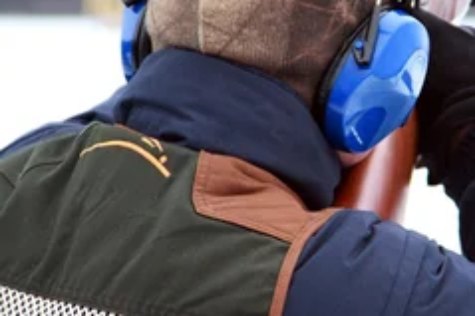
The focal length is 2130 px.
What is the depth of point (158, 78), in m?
1.37
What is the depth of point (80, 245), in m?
1.32
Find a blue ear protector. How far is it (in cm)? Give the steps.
Pixel: (360, 60)
Edges: (122, 28), (428, 60)
Span in the image = √((428 - 122)² + (60 - 28)²) = 308 px
True span ≈ 20.1 cm
Depth = focal length × true span / span in the image = 2130 × 20.1 / 308 = 139.0 cm
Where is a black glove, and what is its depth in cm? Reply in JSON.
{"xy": [470, 88], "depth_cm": 150.9}
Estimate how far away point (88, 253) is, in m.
1.32
